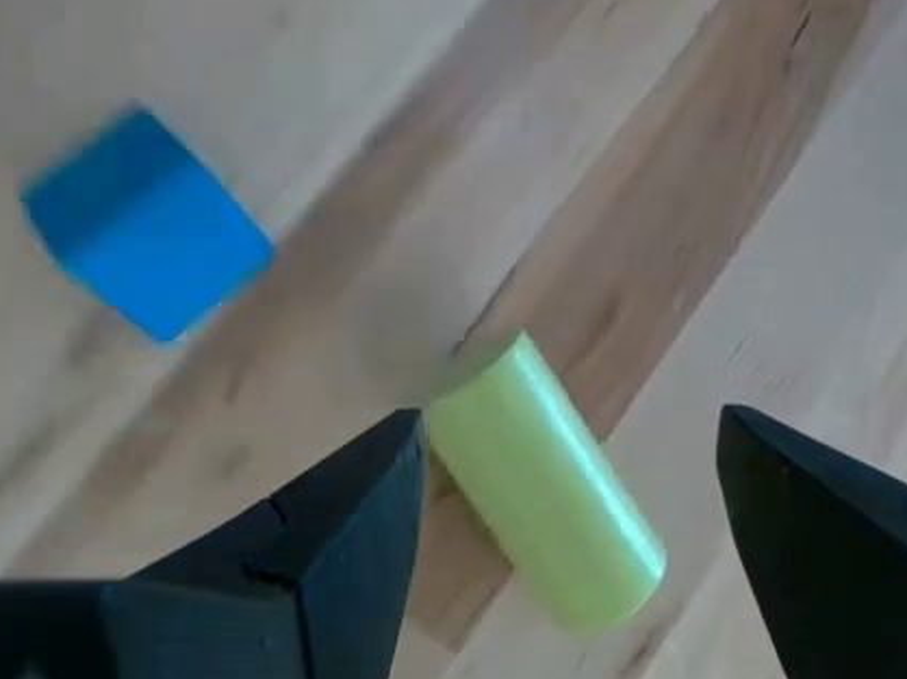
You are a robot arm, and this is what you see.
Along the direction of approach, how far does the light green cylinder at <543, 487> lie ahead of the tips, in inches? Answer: 1.0 inches.
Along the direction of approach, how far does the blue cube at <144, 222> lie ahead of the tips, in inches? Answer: 1.2 inches.
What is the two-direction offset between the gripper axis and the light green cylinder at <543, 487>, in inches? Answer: Left 0.2 inches, down 1.1 inches.
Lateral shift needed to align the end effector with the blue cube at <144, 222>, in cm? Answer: Left 7.7 centimetres.
